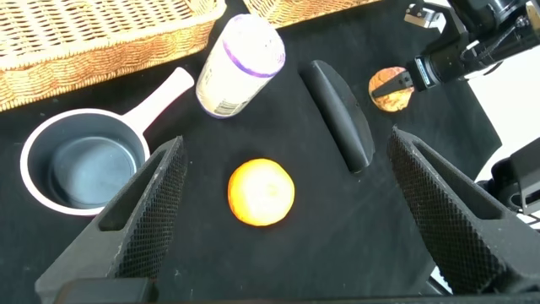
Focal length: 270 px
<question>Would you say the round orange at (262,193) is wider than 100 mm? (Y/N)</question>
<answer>N</answer>
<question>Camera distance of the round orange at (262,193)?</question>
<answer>285 mm</answer>
